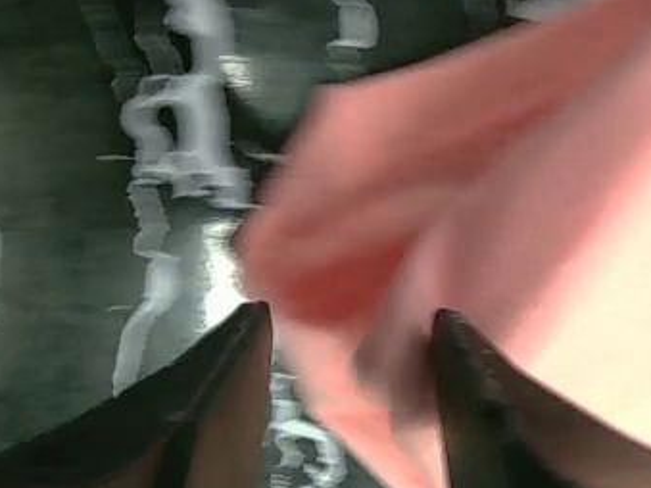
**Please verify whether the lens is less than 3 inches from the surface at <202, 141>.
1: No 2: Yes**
1

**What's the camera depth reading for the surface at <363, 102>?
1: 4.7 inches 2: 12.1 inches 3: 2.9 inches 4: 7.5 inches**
4

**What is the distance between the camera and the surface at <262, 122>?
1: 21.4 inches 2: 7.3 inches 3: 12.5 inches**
2

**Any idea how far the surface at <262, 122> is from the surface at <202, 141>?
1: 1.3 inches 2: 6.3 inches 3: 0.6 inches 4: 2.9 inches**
3

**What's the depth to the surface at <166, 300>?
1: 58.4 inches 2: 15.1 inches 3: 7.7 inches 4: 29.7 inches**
3

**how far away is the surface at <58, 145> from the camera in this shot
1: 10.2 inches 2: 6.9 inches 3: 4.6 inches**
2

